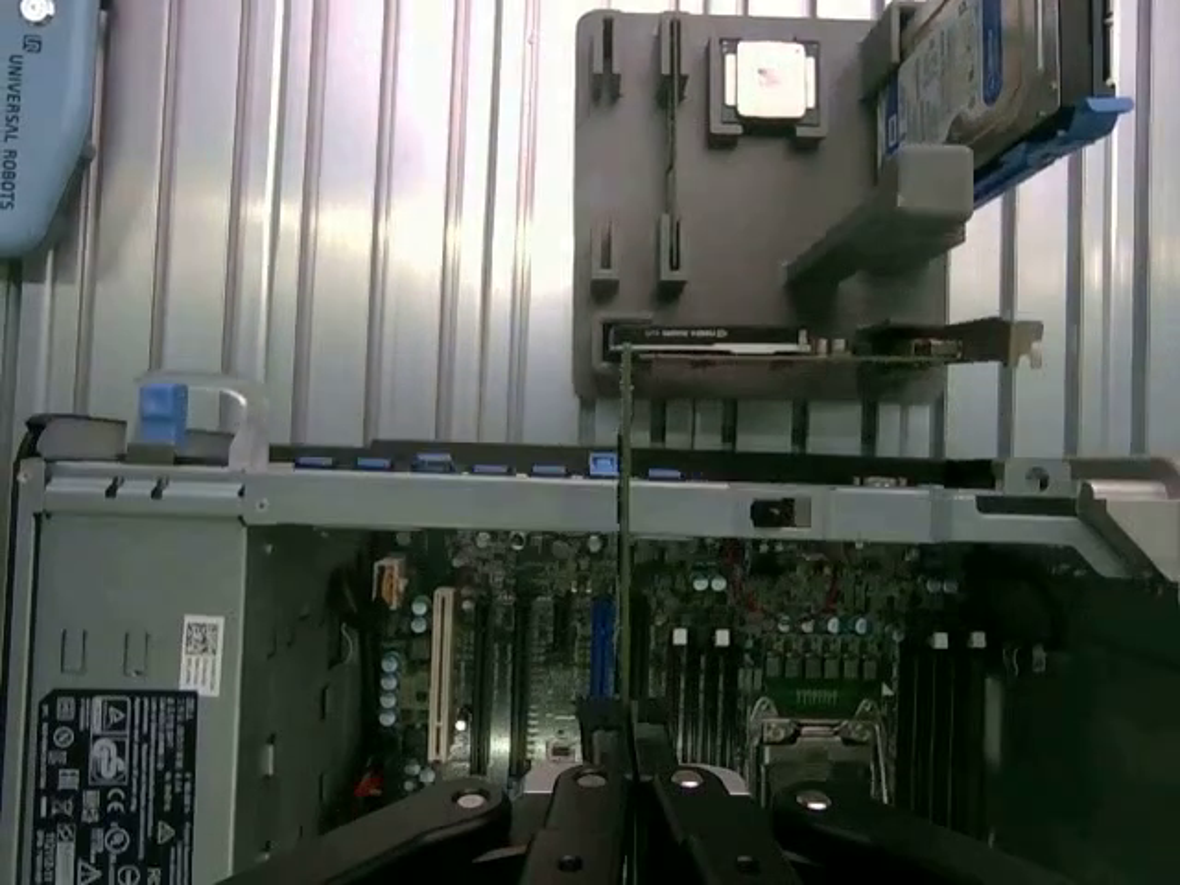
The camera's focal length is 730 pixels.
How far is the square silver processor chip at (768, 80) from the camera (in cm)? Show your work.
True size ≈ 4.4 cm
Edge pixels: (734, 80), (814, 80)
Apparent size = 814 - 734 = 80 px
Depth = focal length * true size / apparent size = 730 * 4.4 / 80 = 40.2 cm
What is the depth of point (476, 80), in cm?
40.7
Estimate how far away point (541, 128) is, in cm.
40.7
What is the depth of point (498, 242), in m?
0.40
